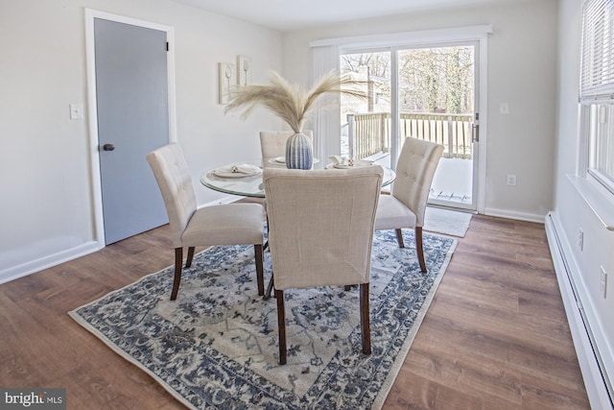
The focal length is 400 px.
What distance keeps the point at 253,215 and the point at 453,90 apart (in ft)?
9.62

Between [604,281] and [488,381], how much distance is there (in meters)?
0.66

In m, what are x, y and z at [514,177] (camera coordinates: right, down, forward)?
(2.15, -0.29, 4.14)

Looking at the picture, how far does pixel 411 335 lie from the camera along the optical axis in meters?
2.06

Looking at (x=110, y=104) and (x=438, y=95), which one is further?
(x=438, y=95)

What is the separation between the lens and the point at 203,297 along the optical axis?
8.13ft

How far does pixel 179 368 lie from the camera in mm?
1812

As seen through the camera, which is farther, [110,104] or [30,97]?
[110,104]

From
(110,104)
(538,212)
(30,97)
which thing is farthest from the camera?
(538,212)

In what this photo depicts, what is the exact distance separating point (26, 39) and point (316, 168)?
7.16 feet

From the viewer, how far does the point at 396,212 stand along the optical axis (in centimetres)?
273

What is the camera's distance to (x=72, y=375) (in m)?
1.77

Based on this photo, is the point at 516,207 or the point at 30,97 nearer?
the point at 30,97

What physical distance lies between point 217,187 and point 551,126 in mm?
3297

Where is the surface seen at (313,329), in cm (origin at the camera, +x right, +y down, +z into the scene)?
(3, 66, 211)

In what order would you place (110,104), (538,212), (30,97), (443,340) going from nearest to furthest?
(443,340) → (30,97) → (110,104) → (538,212)

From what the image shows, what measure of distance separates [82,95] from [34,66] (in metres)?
0.38

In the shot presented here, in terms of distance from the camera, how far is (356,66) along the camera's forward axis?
4.98 metres

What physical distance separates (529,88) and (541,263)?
6.14 ft

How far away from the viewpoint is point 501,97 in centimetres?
406

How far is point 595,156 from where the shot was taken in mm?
2471

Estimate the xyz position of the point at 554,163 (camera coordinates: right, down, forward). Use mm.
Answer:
(2402, -401, 3883)

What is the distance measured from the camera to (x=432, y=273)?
110 inches
